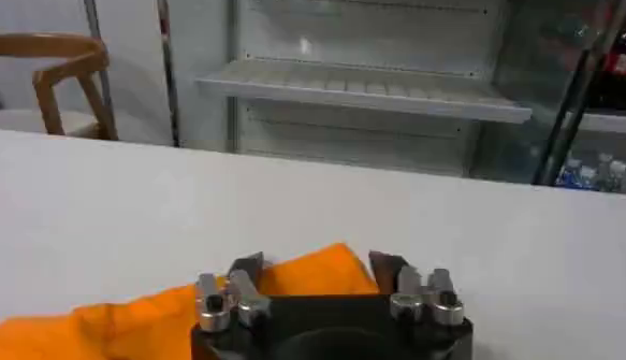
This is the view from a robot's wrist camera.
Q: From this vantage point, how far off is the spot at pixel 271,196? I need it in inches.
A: 12.2
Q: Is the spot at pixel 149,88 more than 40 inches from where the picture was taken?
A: yes
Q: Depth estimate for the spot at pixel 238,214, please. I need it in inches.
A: 11.1
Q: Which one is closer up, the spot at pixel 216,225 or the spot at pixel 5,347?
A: spot at pixel 5,347
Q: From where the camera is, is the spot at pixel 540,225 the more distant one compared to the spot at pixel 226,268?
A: yes
